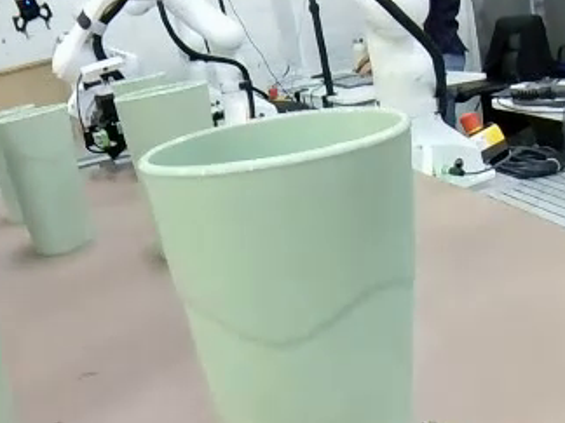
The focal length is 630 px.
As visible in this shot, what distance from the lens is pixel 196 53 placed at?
218.5cm

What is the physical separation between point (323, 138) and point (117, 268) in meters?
0.393

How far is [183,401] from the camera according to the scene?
1.134 feet

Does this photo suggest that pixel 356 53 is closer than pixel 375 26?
No

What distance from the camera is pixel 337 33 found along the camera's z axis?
11.299 ft

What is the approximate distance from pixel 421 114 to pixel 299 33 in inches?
93.20

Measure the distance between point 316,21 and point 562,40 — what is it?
186.8cm

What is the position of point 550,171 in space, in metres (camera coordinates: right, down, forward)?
(0.526, -0.085, 1.168)

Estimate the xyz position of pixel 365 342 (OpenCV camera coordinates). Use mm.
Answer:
(25, 38, 185)

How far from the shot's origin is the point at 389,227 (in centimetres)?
17.9

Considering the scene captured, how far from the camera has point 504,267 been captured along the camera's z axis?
0.462 m

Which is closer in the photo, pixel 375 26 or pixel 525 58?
pixel 375 26

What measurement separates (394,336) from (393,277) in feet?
0.068

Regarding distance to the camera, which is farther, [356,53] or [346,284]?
[356,53]

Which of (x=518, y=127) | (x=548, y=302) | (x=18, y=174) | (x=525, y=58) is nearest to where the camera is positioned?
(x=548, y=302)

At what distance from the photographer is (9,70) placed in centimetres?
234.3

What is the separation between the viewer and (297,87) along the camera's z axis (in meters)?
2.953

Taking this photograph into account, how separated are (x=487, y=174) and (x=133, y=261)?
750 millimetres

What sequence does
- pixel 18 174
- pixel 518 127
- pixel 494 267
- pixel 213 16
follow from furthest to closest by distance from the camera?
pixel 213 16, pixel 518 127, pixel 18 174, pixel 494 267

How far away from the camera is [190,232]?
177mm

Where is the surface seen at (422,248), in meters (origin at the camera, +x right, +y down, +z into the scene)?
(0.118, 0.029, 0.521)

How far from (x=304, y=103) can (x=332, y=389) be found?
244.6cm

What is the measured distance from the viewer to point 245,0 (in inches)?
138.88
